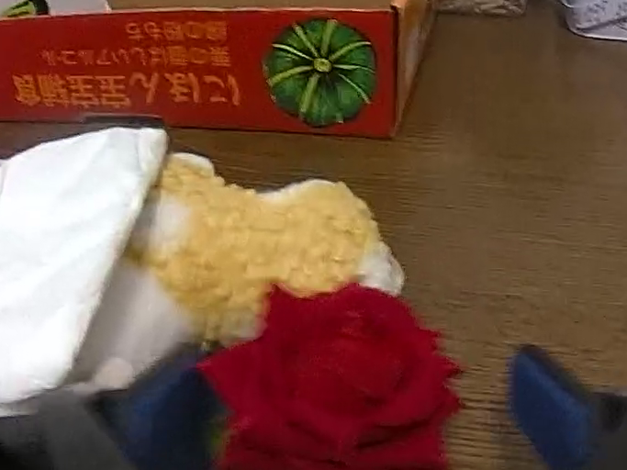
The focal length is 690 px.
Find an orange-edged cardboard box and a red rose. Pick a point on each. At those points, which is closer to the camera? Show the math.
Orange-edged cardboard box: at (253, 32), depth ~ 33.2 cm
Red rose: at (340, 401), depth ~ 13.3 cm
Depths: 13.3 < 33.2
Closer to the camera: red rose
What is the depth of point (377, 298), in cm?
13.9
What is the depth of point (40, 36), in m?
0.356
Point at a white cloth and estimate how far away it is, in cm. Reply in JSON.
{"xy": [8, 289], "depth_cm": 16.0}
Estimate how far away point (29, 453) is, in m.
0.079
